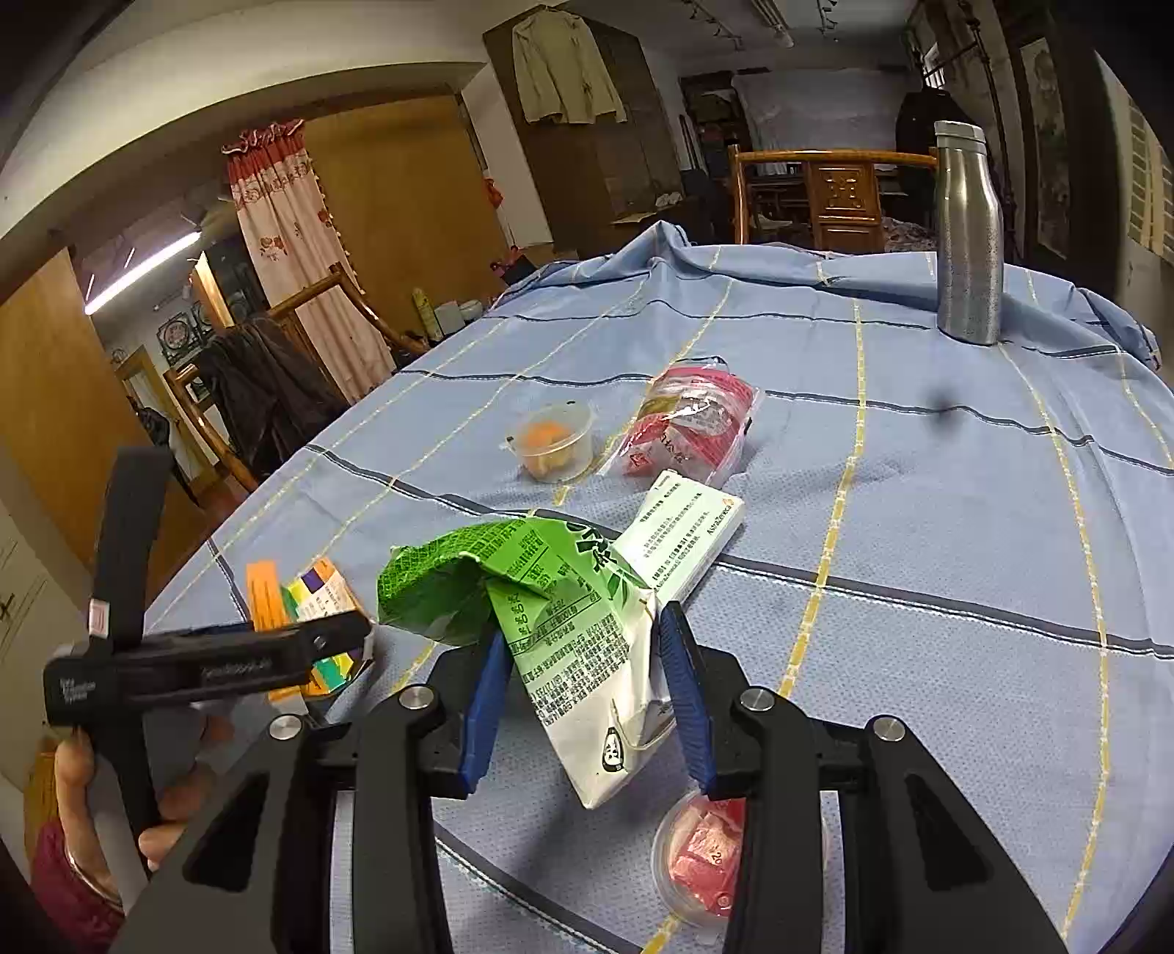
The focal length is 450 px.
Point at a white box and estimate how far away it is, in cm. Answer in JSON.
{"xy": [683, 544], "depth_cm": 18.8}
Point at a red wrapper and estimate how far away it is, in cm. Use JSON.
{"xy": [690, 426], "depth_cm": 22.1}
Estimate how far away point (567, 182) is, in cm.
196.8
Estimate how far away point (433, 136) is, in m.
1.703
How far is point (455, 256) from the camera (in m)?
2.057
